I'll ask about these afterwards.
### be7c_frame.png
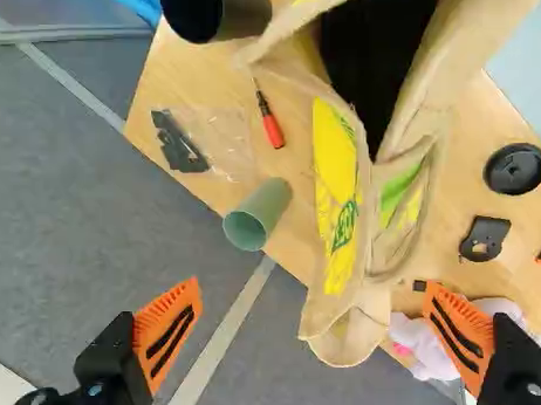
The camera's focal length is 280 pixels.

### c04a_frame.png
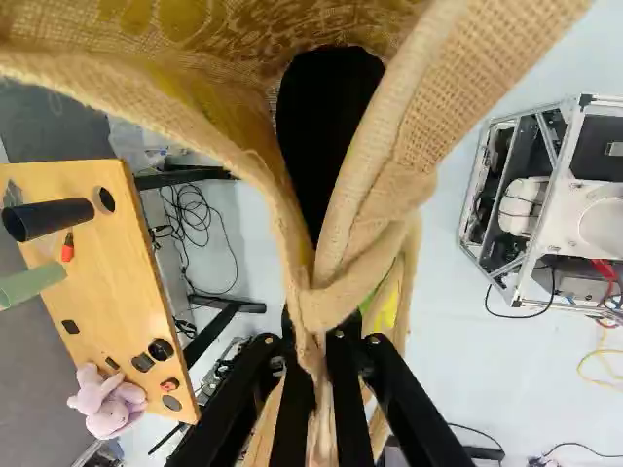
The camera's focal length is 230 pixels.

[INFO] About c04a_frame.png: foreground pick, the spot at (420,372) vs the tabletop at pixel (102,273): the tabletop at pixel (102,273)
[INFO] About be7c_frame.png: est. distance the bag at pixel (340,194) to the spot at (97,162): 58.7 cm
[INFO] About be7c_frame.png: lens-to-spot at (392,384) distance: 75.7 cm
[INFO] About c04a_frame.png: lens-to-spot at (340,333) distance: 13.0 cm
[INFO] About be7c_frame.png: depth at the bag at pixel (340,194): 44.5 cm
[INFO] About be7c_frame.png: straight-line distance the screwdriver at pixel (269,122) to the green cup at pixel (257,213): 19.0 cm
